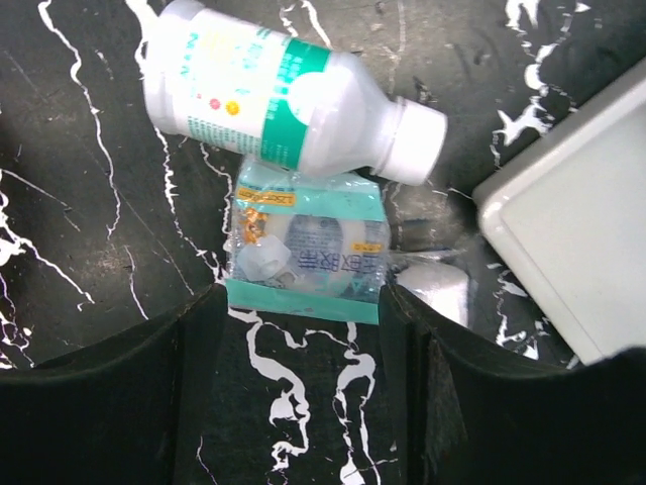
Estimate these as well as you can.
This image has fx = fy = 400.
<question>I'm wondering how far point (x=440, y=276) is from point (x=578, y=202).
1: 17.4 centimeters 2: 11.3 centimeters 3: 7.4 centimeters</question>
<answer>3</answer>
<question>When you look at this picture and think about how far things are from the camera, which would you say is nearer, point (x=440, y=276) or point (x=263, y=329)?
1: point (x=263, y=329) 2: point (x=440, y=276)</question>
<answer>2</answer>
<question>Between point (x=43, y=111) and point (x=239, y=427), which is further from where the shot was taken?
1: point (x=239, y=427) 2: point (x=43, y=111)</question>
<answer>1</answer>
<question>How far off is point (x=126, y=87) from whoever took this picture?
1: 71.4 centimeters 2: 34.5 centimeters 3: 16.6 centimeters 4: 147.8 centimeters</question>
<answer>3</answer>
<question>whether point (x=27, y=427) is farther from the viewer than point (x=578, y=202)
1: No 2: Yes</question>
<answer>1</answer>
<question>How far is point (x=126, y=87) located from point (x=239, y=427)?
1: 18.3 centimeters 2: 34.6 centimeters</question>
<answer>1</answer>
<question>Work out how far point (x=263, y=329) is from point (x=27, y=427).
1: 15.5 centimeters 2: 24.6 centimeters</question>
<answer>1</answer>
